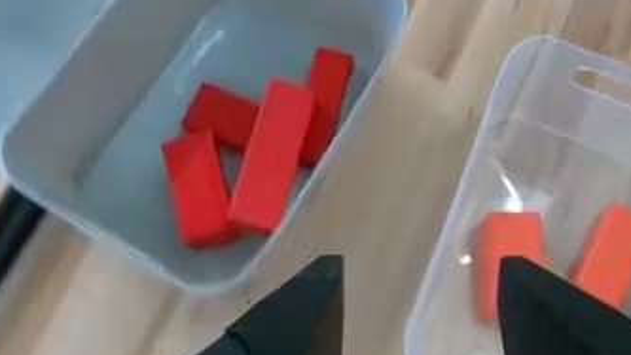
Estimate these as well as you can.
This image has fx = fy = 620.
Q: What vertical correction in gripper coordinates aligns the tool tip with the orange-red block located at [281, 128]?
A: 3.6 cm down.
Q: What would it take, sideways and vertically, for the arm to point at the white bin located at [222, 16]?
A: 11.2 cm to the left, 1.9 cm up.
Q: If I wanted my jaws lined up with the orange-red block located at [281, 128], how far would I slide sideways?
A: 6.5 cm to the left.
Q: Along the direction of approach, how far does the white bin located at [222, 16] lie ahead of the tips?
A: 31.8 cm.
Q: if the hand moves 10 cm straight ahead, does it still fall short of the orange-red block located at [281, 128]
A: Yes.
